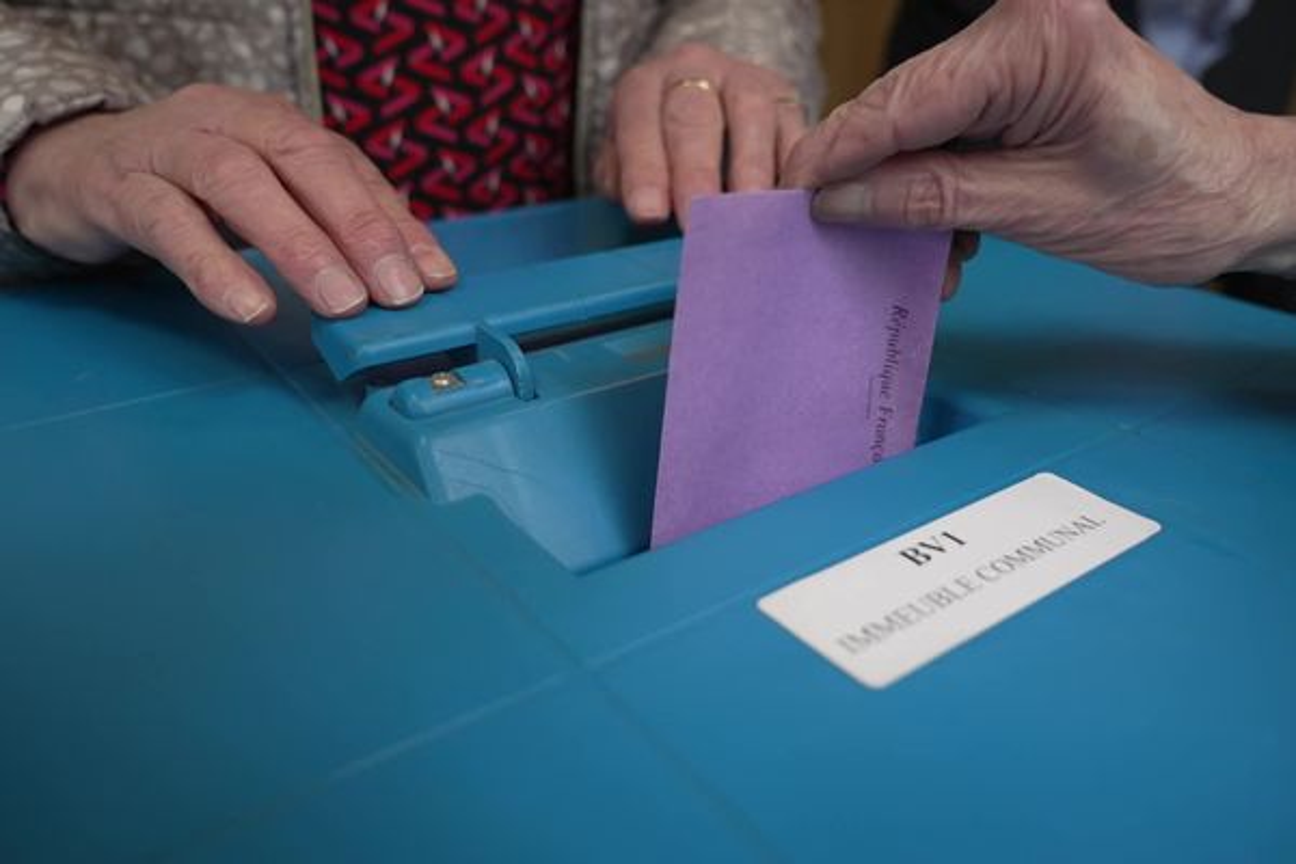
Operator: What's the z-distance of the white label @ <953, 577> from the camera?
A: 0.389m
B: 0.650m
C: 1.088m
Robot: A: 0.389m
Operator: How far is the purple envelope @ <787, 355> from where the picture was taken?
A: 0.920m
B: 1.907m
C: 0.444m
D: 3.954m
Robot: C: 0.444m
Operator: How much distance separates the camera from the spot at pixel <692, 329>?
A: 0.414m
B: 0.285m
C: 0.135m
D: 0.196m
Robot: A: 0.414m
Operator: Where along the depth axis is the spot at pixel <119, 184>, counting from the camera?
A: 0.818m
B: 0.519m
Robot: B: 0.519m
